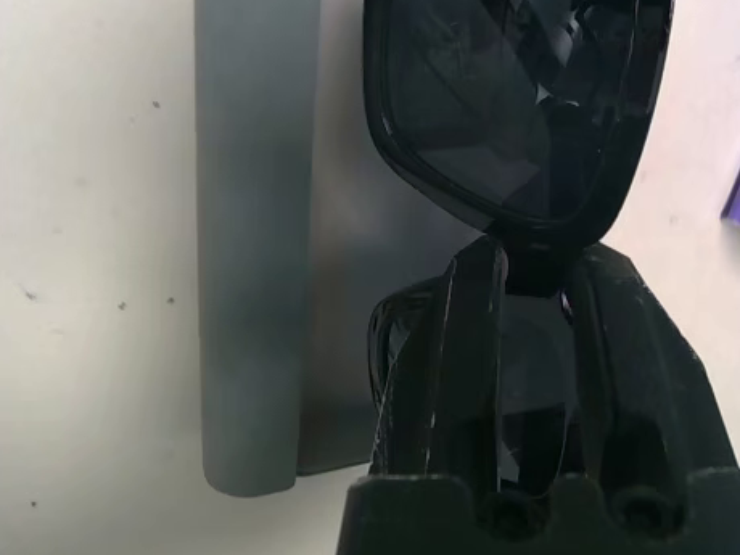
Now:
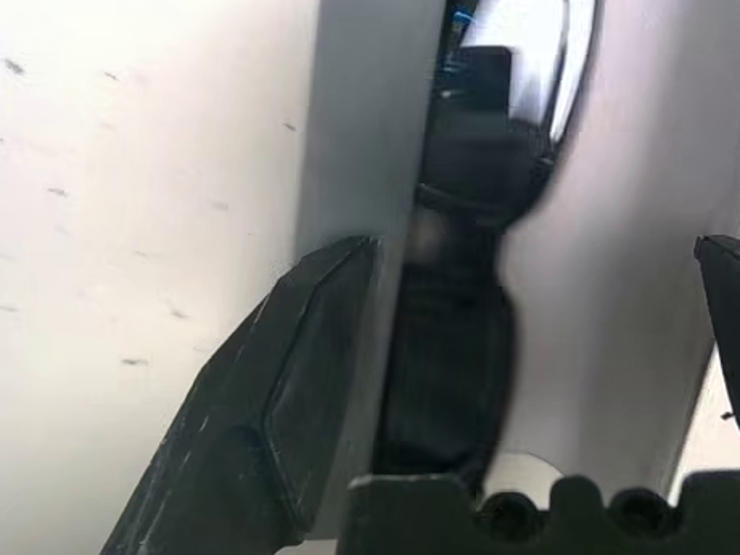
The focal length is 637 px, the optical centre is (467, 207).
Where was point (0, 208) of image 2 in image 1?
out of view
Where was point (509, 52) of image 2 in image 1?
moved
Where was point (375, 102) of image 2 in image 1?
[249, 84]
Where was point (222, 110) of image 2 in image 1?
[85, 84]
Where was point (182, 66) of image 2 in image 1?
[40, 36]
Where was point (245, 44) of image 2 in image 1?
[111, 17]
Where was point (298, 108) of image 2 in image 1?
[168, 86]
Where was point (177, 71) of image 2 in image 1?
[34, 41]
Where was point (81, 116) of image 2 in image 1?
out of view
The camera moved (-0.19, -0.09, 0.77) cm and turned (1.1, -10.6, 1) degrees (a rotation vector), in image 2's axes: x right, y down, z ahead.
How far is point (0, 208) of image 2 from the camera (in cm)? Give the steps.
Same point in image 1: out of view, so can't triangulate
Depth by eye ~ 12.7 cm
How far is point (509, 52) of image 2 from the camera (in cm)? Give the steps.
Same point in image 1: it moved, so can't triangulate
Depth by eye ~ 12.8 cm
